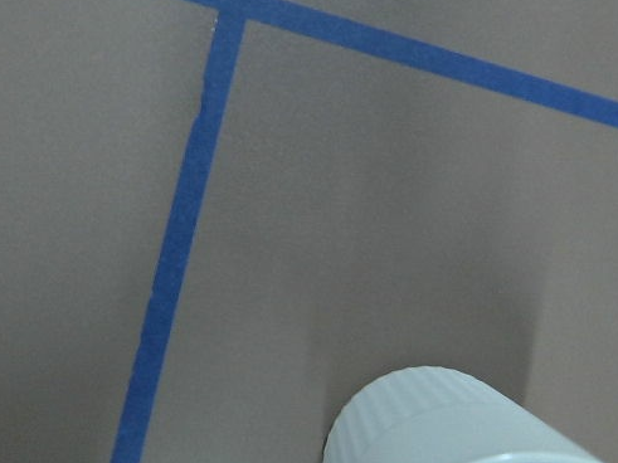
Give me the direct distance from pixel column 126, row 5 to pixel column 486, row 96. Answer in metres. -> 0.138 m
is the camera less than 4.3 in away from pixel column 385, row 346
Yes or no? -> No
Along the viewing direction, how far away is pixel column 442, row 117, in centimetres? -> 22.6 cm
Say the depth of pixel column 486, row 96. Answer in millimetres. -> 229 mm
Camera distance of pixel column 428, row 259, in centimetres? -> 22.5 cm
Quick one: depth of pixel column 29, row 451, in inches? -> 7.9 in
